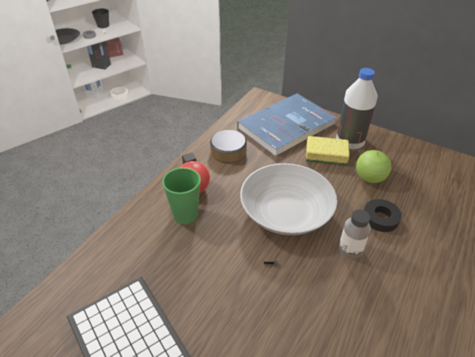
Figure out whether the sponge at (x=327, y=151) or the cup at (x=185, y=200) is nearer the camera. the cup
Distance, the can at (x=228, y=146) to the bowl at (x=288, y=198)? around 18.7 cm
depth from camera for the can at (x=228, y=146) around 93.1 cm
Looking at this photo, what's the depth of the bowl at (x=288, y=198)? around 85.5 cm
How far is the point at (x=378, y=253) from me, looking through this camera? around 76.1 cm
